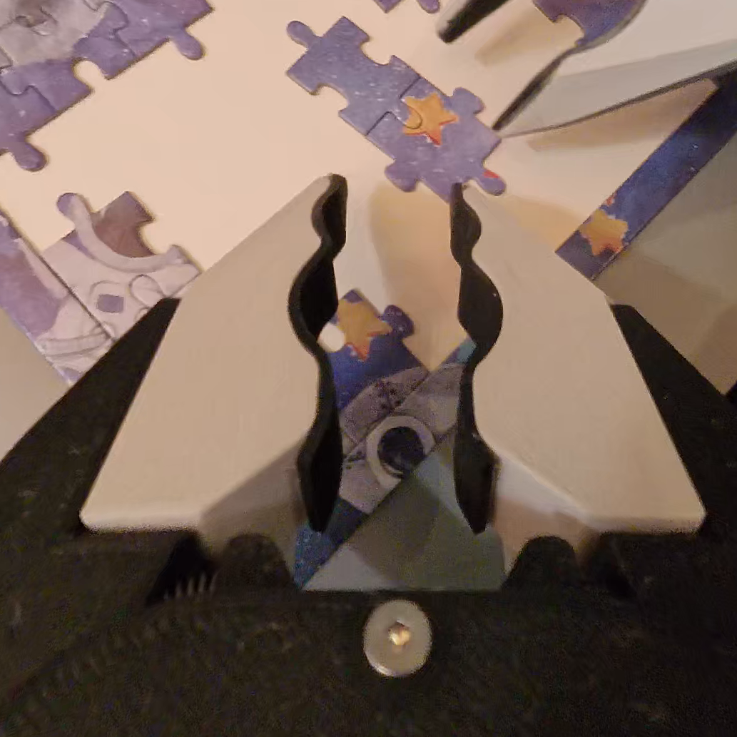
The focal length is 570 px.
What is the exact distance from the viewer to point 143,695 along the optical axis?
55mm

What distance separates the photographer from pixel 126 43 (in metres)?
0.158

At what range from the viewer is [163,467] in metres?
0.075

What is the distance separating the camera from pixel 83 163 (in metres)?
0.159

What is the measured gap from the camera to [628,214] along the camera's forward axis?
0.166 m

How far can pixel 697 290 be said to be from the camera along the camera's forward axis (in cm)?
16.7

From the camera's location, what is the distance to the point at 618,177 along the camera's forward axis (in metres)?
0.166

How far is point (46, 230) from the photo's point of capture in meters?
0.158

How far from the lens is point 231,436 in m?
0.077
